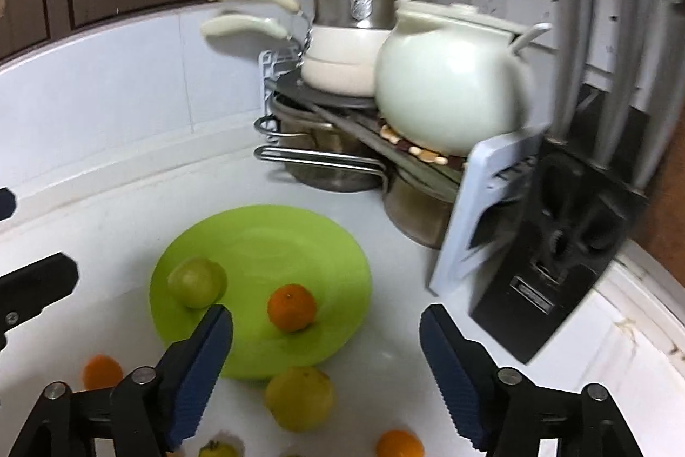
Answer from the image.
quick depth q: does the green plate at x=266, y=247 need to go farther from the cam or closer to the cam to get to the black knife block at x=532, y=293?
closer

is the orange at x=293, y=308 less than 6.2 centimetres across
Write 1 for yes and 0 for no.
1

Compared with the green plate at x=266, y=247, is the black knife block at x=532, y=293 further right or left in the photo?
right

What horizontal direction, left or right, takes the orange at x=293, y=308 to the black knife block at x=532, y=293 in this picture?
right

